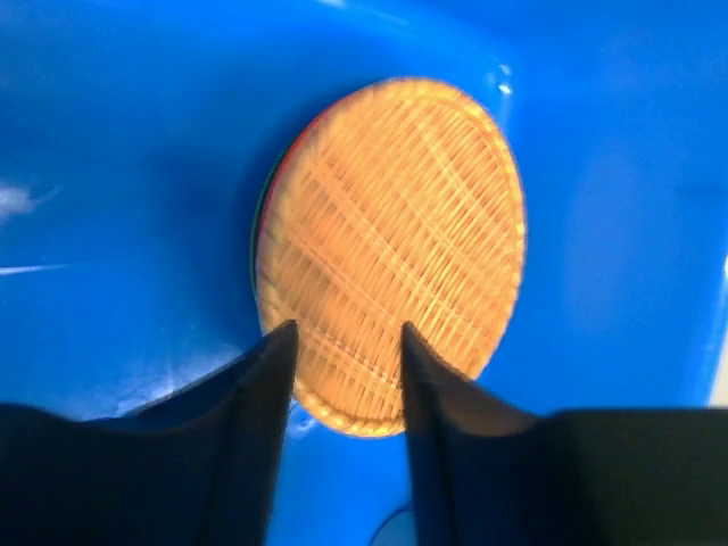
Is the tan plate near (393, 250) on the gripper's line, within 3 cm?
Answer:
no
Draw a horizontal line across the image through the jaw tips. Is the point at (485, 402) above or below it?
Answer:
In the image, the point at (485, 402) is below the jaw tips.
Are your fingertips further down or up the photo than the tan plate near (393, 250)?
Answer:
The fingertips are further down in the photo.
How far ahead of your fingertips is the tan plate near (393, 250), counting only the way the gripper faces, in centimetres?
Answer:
The forward distance from the fingertips along the gripper's pointing direction to the tan plate near (393, 250) is 6.7 cm.
